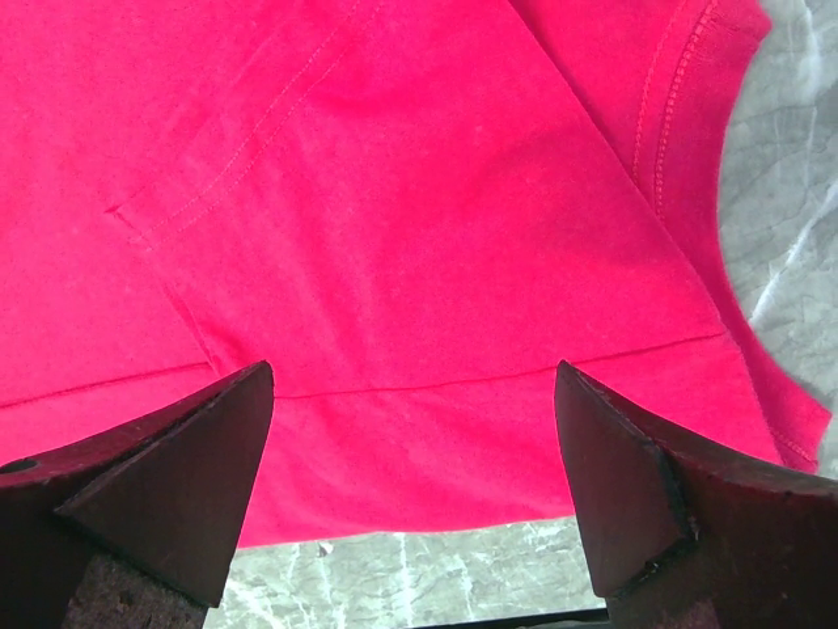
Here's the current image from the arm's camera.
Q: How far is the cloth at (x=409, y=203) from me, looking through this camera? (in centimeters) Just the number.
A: 19.5
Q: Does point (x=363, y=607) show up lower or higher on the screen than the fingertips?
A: lower
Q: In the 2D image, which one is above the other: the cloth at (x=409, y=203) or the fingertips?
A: the cloth at (x=409, y=203)
